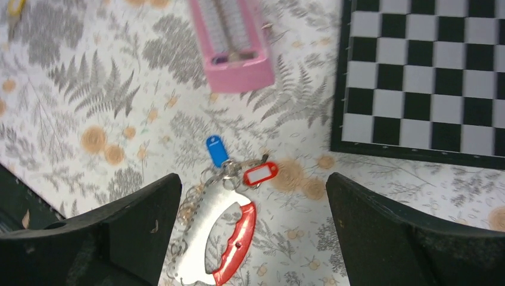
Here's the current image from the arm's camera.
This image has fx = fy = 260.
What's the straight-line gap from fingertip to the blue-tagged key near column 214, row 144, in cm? ~22.1 centimetres
